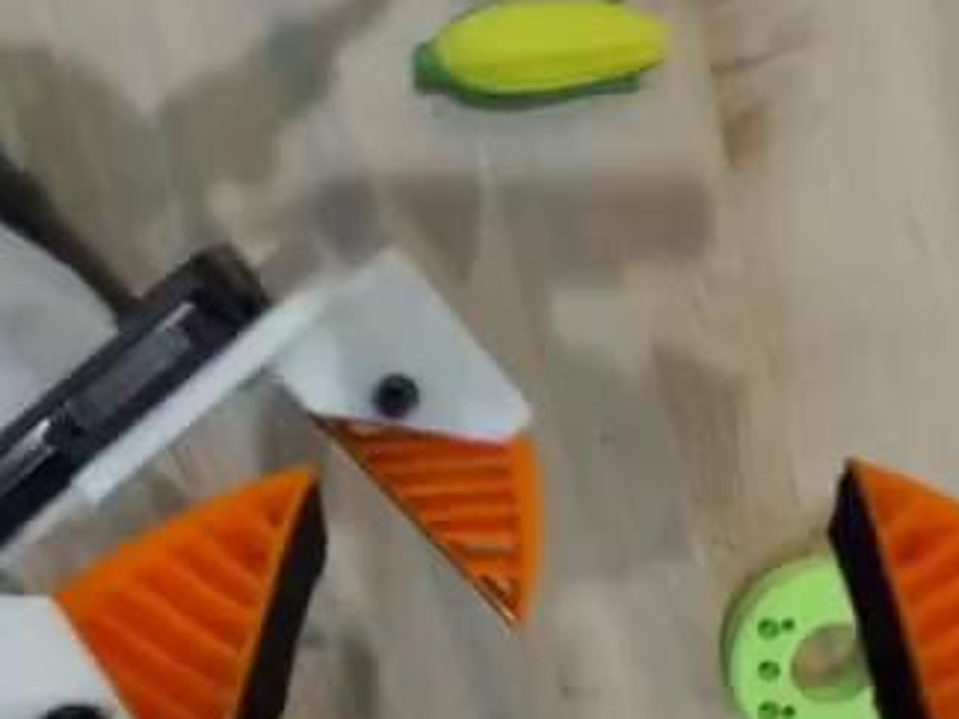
Along its longest axis, the yellow vegetable measures 3.6 in.
The distance from the camera to the yellow vegetable comes out to 14.6 in.
